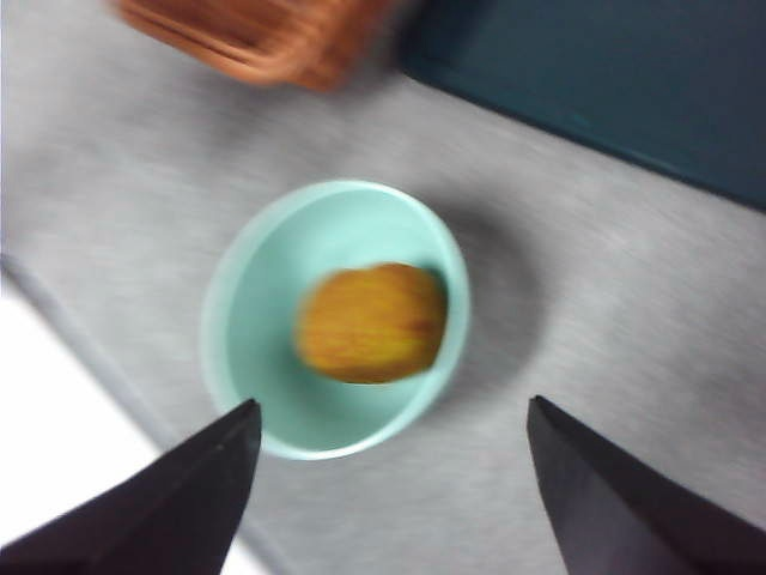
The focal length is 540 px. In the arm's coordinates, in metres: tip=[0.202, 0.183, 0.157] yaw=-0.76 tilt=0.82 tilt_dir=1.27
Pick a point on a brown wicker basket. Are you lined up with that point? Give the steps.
Brown wicker basket: pixel (304, 42)
Spot straight below the gripper: (523, 448)
Gap right in the picture ≈ -0.081 m
Gap up in the picture ≈ 0.194 m
Picture right, in the arm's axes = (cos(yaw), sin(yaw)) = (cos(-0.76), sin(-0.76)) = (0.725, -0.689)
Picture up, in the arm's axes = (-sin(yaw), cos(yaw)) = (0.689, 0.725)
Move = gap right × picture right + gap up × picture up = -0.081 × (0.725, -0.689) + 0.194 × (0.689, 0.725) = (0.075, 0.196) m
Target = tip + move = (0.202, 0.183) + (0.075, 0.196) = (0.277, 0.379) m
Distance to move = √(0.075² + 0.196²) = 0.210 m
Lined up (within 0.02 m)? 0.210 ≥ 0.02, so no
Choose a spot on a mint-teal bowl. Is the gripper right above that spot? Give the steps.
Mint-teal bowl: pixel (330, 227)
Spot straight below the gripper: (523, 448)
Gap right in the picture ≈ -0.078 m
Gap up in the picture ≈ 0.104 m
Picture right, in the arm's axes = (cos(yaw), sin(yaw)) = (cos(-0.76), sin(-0.76)) = (0.725, -0.689)
Picture up, in the arm's axes = (-sin(yaw), cos(yaw)) = (0.689, 0.725)
Move = gap right × picture right + gap up × picture up = -0.078 × (0.725, -0.689) + 0.104 × (0.689, 0.725) = (0.015, 0.129) m
Target = tip + move = (0.202, 0.183) + (0.015, 0.129) = (0.217, 0.312) m
Distance to move = √(0.015² + 0.129²) = 0.130 m
Lined up (within 0.02 m)? 0.130 ≥ 0.02, so no
